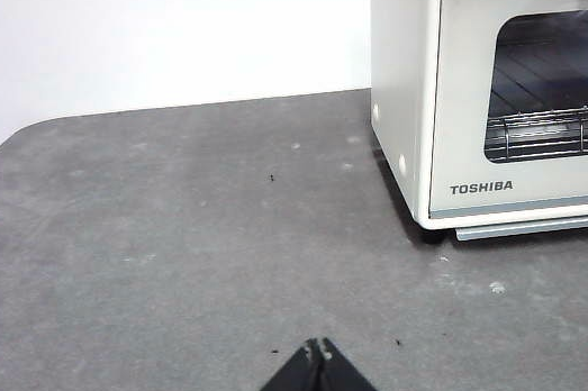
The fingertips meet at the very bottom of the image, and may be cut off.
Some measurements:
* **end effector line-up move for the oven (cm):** 14.7 right and 2.6 up
